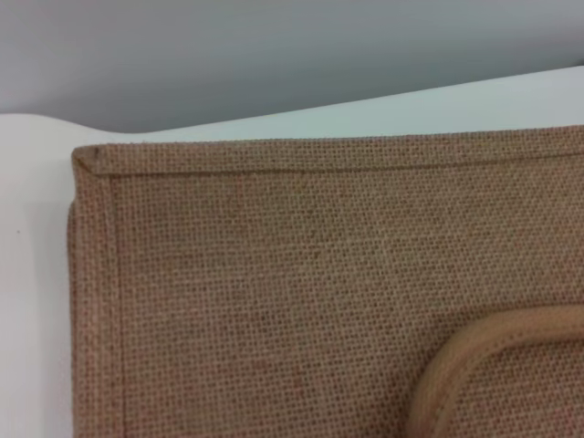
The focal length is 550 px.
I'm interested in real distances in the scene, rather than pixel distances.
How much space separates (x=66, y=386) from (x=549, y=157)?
22.0 cm

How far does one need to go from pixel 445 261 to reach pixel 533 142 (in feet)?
0.252

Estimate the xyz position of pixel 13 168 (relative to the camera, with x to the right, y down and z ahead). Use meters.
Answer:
(-0.115, -0.022, 0.236)

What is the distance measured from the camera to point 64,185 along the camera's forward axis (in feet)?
0.773

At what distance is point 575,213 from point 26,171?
0.769ft

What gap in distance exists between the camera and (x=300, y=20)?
0.239 metres

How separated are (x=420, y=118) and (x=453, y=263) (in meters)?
0.082

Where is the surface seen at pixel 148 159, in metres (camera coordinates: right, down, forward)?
(-0.053, -0.024, 0.214)

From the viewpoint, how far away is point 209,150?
0.218m

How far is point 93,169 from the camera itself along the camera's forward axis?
0.208 m

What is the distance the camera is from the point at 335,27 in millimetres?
250

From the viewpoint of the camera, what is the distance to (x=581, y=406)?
20.2 centimetres

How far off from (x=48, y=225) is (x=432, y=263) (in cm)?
15.4

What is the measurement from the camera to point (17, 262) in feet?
0.712

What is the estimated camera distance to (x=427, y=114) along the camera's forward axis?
270 millimetres

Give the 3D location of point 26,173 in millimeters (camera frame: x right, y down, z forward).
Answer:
(-109, -20, 236)

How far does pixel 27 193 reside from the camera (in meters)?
0.232
